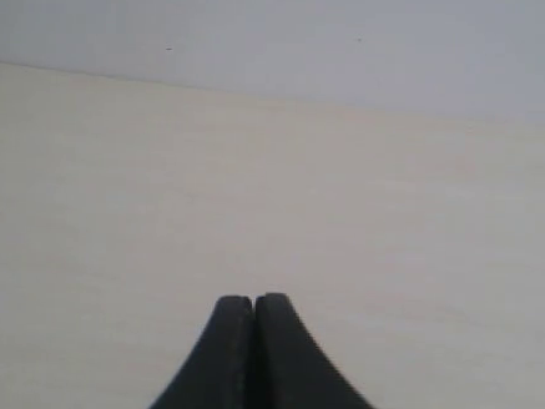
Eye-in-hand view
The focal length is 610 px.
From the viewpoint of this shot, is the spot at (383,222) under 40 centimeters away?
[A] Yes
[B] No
B
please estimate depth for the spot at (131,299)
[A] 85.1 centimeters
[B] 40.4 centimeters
B
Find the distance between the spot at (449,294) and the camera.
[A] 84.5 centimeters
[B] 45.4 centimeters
B
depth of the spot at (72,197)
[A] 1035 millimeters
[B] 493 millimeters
B
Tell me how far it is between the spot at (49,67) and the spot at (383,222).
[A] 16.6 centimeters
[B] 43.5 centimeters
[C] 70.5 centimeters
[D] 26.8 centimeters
B
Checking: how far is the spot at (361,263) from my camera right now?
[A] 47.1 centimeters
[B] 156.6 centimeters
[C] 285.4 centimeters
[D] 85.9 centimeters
A
